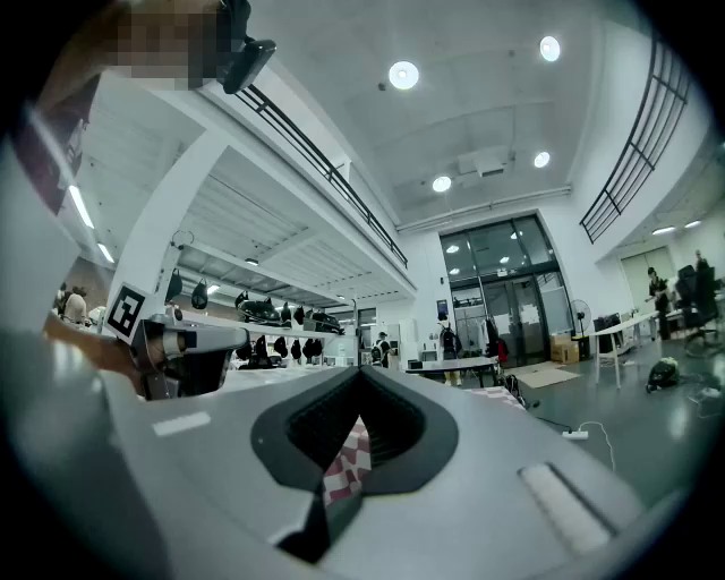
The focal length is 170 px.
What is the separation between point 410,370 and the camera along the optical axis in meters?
1.832

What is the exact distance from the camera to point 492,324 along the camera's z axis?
12.305ft

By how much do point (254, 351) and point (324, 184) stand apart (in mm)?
2027

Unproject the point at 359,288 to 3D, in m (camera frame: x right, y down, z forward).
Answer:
(-0.078, 0.126, 4.993)

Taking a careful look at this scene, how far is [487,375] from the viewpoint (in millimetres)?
3350

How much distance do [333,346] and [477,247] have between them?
608.3 cm

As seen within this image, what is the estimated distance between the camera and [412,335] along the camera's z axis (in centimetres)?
461.1

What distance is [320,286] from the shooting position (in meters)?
4.656

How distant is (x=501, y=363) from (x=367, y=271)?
4.085 meters

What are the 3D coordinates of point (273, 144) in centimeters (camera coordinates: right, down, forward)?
(-81.5, -128.3, 120.7)

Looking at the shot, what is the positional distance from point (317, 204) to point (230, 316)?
4751 mm

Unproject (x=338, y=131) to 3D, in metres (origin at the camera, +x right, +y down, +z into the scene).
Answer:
(-0.504, -3.174, 2.858)

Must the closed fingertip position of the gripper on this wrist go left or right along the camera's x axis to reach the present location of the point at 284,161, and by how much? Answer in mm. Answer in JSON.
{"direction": "left", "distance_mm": 760}

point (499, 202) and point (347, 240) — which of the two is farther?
point (499, 202)

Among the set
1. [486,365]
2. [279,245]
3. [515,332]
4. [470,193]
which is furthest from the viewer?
[470,193]

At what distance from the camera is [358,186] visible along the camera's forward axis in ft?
12.271

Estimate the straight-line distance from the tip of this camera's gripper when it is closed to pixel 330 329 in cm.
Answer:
179.9

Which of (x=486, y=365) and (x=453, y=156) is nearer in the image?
(x=486, y=365)

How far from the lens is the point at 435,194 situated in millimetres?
5281

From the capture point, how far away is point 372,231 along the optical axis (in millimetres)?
2739

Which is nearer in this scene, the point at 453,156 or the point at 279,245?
the point at 279,245

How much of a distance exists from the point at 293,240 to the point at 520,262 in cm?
603.6

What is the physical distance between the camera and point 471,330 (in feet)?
13.219

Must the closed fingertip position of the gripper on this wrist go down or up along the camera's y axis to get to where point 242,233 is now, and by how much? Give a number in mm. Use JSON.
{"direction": "up", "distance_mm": 853}

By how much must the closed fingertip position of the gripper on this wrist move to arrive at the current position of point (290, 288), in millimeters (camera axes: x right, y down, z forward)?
(-695, -11, 1494)

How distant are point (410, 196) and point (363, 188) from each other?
241.1 centimetres

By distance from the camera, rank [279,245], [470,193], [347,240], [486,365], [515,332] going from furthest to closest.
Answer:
[470,193]
[515,332]
[279,245]
[347,240]
[486,365]
